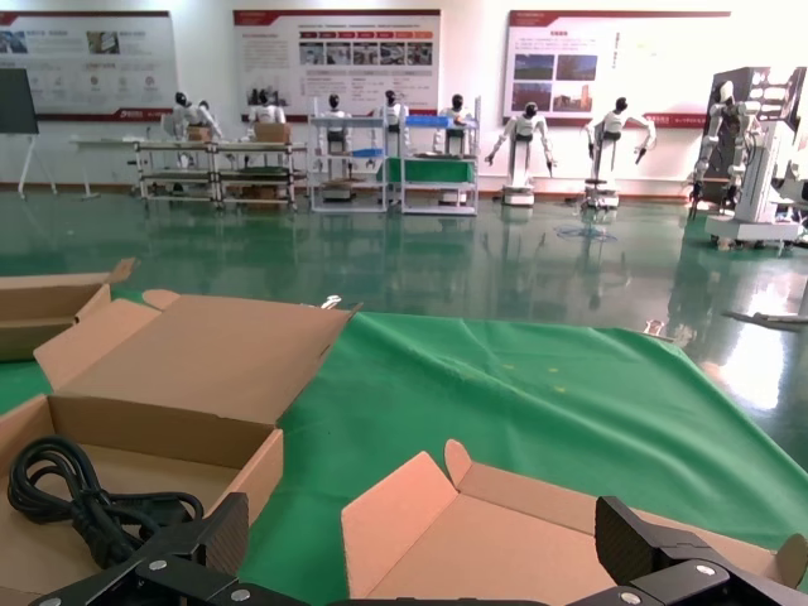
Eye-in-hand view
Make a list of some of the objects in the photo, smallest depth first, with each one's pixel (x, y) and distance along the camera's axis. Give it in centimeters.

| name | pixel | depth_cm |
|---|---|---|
| coiled black power cable | [114, 527] | 33.7 |
| open cardboard box | [480, 530] | 37.8 |
| open cardboard box | [178, 393] | 47.0 |
| open cardboard box | [34, 309] | 77.0 |
| white humanoid robot | [761, 150] | 382.1 |
| white humanoid robot | [604, 134] | 464.2 |
| white humanoid robot | [519, 130] | 470.4 |
| blue plastic bin | [413, 120] | 473.4 |
| white humanoid robot | [456, 140] | 487.2 |
| white humanoid robot | [397, 134] | 496.8 |
| open cardboard box | [264, 133] | 501.9 |
| wall poster board | [575, 66] | 512.0 |
| white humanoid robot | [333, 142] | 521.2 |
| white humanoid robot | [267, 111] | 529.7 |
| open cardboard box | [195, 133] | 529.8 |
| wall poster board | [297, 56] | 543.1 |
| wall poster board | [81, 66] | 558.9 |

